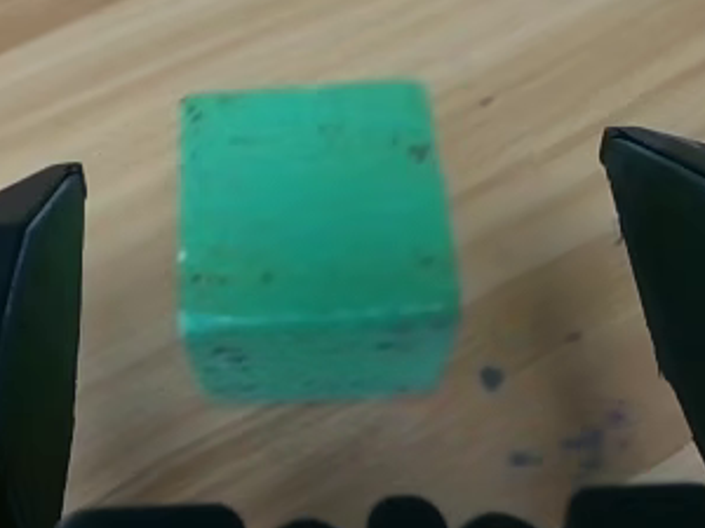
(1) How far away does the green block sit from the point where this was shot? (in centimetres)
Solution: Roughly 13.6 centimeters.
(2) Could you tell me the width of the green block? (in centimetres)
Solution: Roughly 4.0 centimeters.
